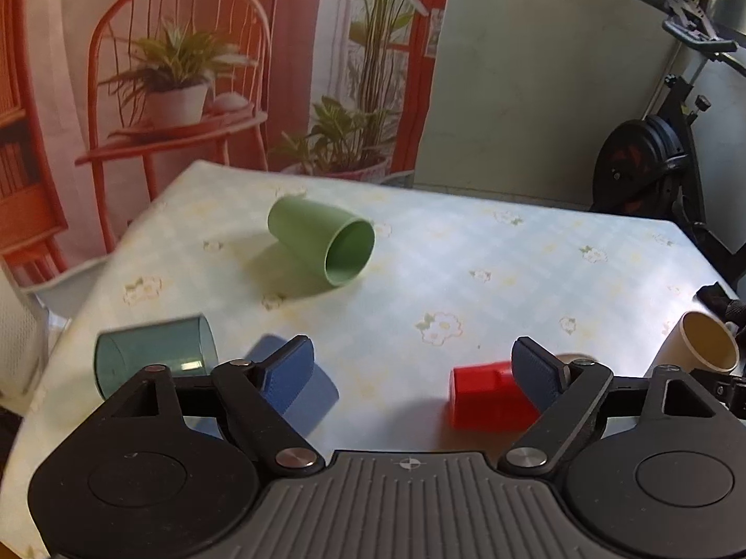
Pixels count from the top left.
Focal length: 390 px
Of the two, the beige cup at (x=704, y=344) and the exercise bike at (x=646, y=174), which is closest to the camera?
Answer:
beige cup
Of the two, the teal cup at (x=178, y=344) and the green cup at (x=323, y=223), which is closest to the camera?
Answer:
teal cup
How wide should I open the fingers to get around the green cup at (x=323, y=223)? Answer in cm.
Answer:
6
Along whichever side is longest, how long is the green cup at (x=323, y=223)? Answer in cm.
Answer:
11
